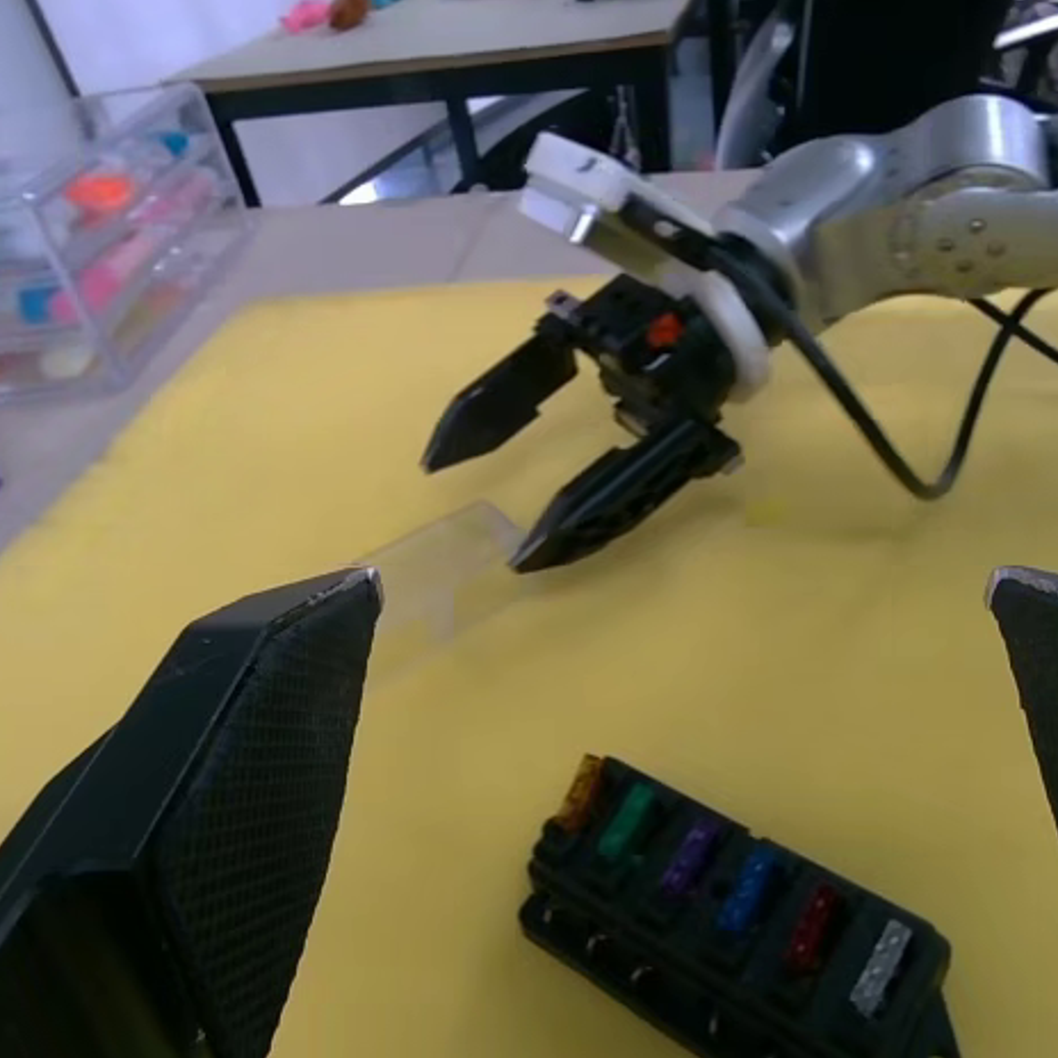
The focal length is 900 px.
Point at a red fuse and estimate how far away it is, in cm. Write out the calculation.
Location: (806, 949)
Endpoints: (799, 971), (824, 886)
Apparent size = sqrt((824 - 799)**2 + (971 - 886)**2) = 89 px
True size ~ 1.8 cm
Depth = focal length * true size / apparent size = 900 * 1.8 / 89 = 18.2 cm
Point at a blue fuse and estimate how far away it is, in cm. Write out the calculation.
Location: (739, 910)
Endpoints: (729, 931), (770, 850)
Apparent size = sqrt((770 - 729)**2 + (931 - 850)**2) = 91 px
True size ~ 1.9 cm
Depth = focal length * true size / apparent size = 900 * 1.9 / 91 = 18.8 cm
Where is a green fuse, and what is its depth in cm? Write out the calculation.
Location: (632, 812)
Endpoints: (604, 859), (648, 784)
Apparent size = sqrt((648 - 604)**2 + (859 - 784)**2) = 87 px
True size ~ 2.0 cm
Depth = focal length * true size / apparent size = 900 * 2.0 / 87 = 20.7 cm
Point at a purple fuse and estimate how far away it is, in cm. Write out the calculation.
Location: (682, 869)
Endpoints: (670, 894), (711, 820)
Apparent size = sqrt((711 - 670)**2 + (894 - 820)**2) = 85 px
True size ~ 2.0 cm
Depth = focal length * true size / apparent size = 900 * 2.0 / 85 = 21.2 cm
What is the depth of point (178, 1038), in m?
0.062
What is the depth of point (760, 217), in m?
0.329
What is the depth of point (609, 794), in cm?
21.8
